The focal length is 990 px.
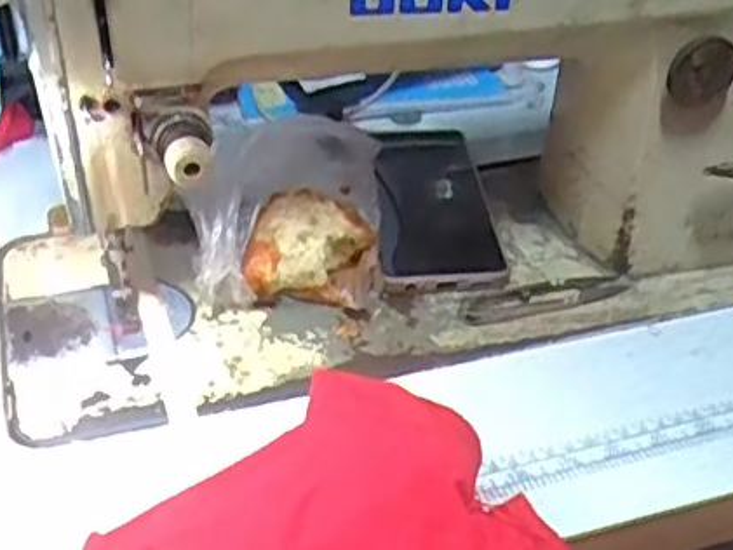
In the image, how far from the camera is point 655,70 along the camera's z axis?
489 millimetres

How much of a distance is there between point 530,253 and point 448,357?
0.104m

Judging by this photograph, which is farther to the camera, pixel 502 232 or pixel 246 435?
pixel 502 232

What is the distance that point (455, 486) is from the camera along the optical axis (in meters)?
0.391

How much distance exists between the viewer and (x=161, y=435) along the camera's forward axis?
1.540 ft

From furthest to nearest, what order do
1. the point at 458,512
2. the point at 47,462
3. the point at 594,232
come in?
the point at 594,232, the point at 47,462, the point at 458,512

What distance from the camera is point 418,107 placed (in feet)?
2.320

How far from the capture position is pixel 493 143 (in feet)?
2.408

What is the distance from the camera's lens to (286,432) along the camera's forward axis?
0.461 m

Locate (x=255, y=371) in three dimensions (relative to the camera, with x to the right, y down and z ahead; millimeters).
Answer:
(-56, 49, 504)

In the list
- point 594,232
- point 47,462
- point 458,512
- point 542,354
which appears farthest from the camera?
point 594,232

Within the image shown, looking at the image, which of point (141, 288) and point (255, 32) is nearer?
point (255, 32)

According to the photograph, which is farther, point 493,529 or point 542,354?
point 542,354

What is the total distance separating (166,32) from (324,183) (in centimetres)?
19.1

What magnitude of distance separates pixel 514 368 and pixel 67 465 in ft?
0.723

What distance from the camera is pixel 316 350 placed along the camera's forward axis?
515 millimetres

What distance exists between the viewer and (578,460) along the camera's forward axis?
1.520ft

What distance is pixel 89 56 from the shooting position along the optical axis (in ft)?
1.334

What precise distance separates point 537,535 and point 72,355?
9.87 inches

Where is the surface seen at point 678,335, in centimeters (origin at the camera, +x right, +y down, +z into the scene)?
(16.8, 3.2, 53.2)

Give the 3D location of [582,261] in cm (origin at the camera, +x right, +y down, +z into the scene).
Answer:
(12.6, -0.8, 57.9)

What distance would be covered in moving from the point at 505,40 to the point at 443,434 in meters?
0.185

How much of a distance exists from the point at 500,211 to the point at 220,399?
0.740 ft
